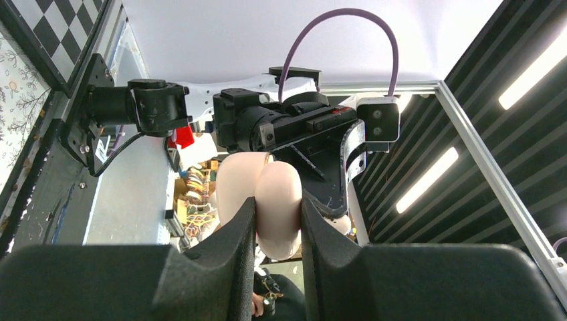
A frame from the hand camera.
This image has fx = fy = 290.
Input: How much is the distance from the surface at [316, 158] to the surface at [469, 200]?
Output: 3270 millimeters.
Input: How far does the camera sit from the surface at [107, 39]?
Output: 528 millimeters.
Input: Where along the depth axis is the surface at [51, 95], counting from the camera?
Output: 379 millimeters.
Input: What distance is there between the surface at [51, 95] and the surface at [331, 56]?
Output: 677 millimeters.
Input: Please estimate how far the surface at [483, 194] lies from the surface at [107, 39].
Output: 3212 millimeters.
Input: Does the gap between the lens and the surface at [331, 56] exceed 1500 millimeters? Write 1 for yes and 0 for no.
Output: 0
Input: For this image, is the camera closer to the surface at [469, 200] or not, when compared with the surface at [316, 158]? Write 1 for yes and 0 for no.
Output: 0
